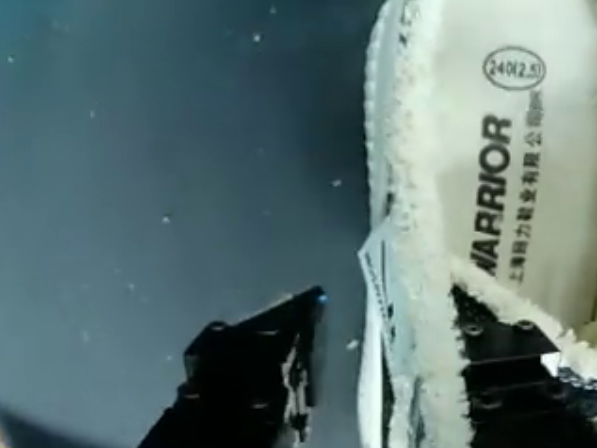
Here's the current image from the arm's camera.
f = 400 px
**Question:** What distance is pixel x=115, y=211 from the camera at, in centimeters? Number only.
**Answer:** 15.8

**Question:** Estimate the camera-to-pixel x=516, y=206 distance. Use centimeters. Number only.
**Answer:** 10.4

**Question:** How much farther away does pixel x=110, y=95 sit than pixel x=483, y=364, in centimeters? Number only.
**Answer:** 7.5

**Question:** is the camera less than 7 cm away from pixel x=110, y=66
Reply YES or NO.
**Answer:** NO.

